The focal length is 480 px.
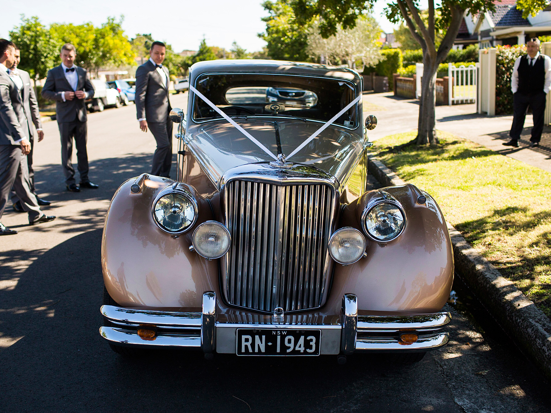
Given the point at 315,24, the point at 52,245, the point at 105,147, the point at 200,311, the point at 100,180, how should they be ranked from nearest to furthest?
the point at 200,311, the point at 52,245, the point at 100,180, the point at 105,147, the point at 315,24

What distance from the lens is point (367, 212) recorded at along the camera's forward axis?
275 cm

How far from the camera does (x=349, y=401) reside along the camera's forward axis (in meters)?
2.62

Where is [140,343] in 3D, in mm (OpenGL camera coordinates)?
(-699, -706, -2438)

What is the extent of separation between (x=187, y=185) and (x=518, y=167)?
5709 millimetres

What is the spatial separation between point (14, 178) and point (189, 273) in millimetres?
3618

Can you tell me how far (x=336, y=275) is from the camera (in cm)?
277

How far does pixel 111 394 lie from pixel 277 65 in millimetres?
3219

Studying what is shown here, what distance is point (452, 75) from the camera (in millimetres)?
16270

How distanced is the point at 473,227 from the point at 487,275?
1.07 meters

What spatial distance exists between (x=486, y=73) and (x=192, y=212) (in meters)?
12.6

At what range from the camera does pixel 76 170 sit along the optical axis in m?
8.69

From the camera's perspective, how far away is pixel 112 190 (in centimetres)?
705

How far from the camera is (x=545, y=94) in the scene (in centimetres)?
848

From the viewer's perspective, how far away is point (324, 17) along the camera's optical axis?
358 inches

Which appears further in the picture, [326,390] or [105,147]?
[105,147]

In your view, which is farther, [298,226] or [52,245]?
[52,245]

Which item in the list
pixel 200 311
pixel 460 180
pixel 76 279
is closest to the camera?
pixel 200 311

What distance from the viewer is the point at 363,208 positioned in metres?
2.80

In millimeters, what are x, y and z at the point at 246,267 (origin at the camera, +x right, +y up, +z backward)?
(-166, -341, -2678)

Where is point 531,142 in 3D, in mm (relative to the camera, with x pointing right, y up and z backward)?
(4552, 1132, -8594)

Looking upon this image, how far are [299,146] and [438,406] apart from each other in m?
1.84

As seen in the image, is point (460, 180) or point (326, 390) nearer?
point (326, 390)
